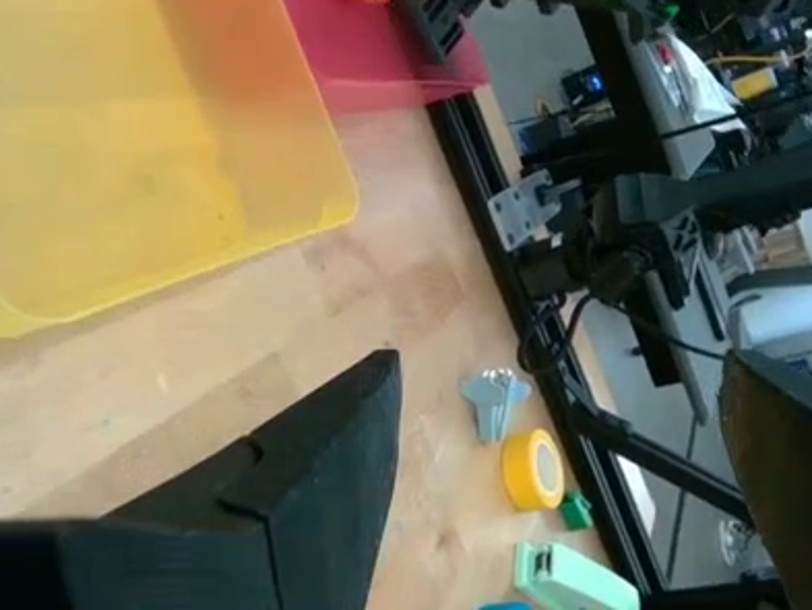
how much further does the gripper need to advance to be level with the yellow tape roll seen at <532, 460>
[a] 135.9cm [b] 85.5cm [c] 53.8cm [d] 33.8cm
[d] 33.8cm
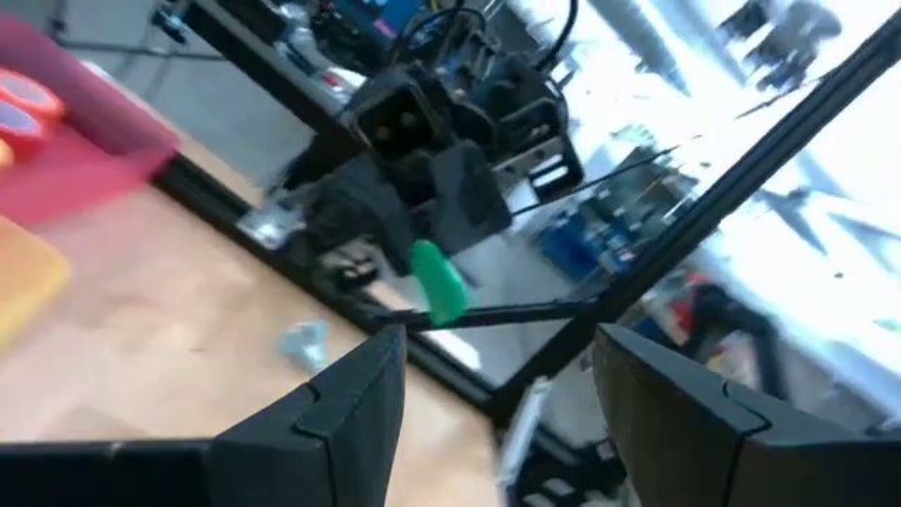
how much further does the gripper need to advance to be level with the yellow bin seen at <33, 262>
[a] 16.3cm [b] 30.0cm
[a] 16.3cm
